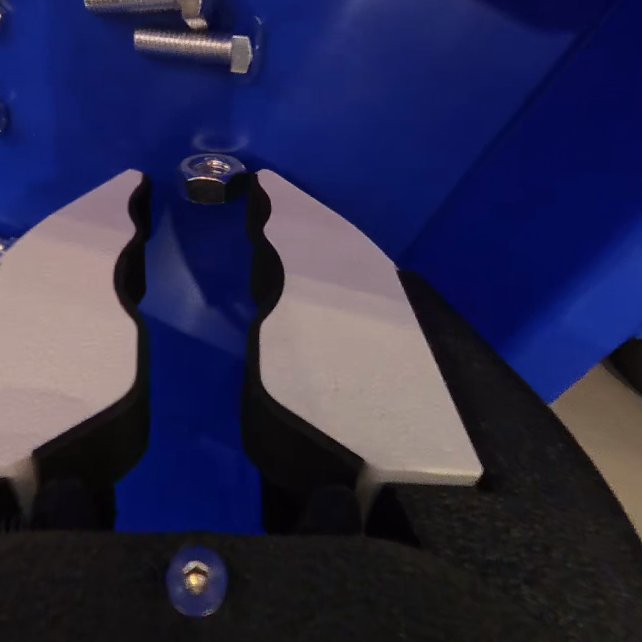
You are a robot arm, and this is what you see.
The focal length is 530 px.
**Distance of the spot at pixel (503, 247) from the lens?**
Looks like 12.9 centimetres.

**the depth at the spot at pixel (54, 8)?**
The spot at pixel (54, 8) sits about 11.0 centimetres away.

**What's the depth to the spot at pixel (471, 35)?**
That's 12.2 centimetres.

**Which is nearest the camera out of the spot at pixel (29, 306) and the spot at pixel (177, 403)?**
Going with the spot at pixel (29, 306).

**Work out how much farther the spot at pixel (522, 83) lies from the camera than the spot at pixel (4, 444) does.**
Around 6.8 centimetres deeper.

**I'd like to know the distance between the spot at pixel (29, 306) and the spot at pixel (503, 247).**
I get 10.1 centimetres.

